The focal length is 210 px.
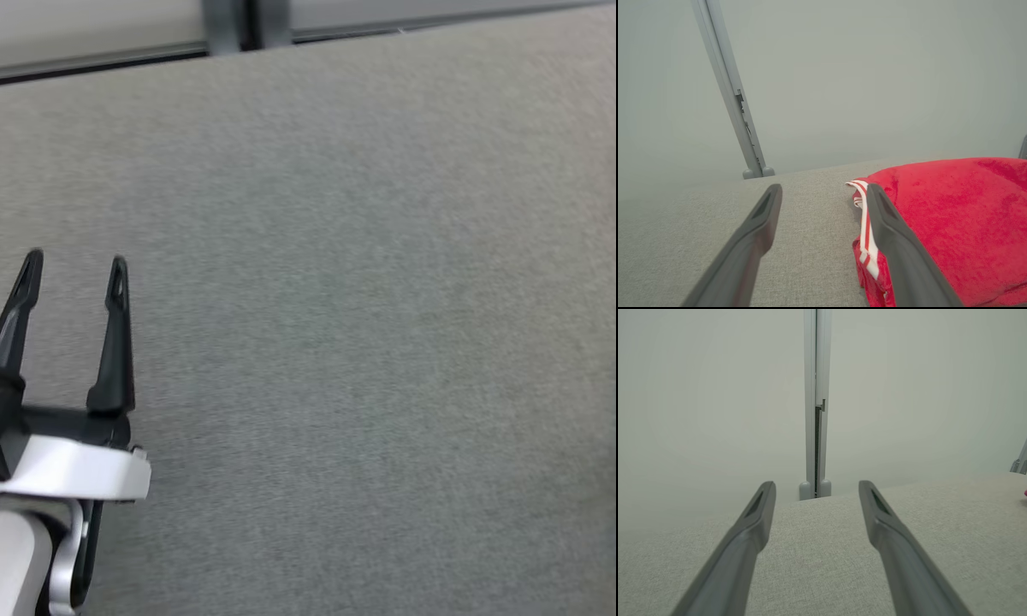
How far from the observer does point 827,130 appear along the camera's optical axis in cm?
70.1

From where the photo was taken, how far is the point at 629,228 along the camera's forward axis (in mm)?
302

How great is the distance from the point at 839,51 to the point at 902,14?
19.3 centimetres

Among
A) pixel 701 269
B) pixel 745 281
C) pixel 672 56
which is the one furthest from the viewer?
pixel 672 56

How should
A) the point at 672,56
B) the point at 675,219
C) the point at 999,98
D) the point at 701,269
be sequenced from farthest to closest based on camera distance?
the point at 999,98 > the point at 672,56 > the point at 675,219 > the point at 701,269

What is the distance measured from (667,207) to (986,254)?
440 mm

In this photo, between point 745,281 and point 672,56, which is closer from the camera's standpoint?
point 745,281

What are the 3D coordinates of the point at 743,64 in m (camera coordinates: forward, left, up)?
(0.613, 0.228, 0.257)

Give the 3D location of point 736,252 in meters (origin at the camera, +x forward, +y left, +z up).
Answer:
(0.066, 0.029, -0.033)

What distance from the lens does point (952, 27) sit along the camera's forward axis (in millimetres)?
603

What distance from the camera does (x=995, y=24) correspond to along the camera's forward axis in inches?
23.71

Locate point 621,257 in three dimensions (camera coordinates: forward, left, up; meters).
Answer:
(0.244, 0.257, -0.133)

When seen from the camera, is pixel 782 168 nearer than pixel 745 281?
No

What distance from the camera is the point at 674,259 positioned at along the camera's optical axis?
23.3 cm

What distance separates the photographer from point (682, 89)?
0.630 meters

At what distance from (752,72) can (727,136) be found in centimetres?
22.4

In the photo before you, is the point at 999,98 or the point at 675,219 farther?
the point at 999,98

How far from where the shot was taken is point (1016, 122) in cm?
72.3

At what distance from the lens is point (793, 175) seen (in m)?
0.411

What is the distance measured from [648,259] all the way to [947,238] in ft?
1.079

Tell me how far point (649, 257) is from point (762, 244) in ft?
0.875

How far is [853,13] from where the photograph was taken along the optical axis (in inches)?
22.85

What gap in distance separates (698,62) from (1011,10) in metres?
0.900
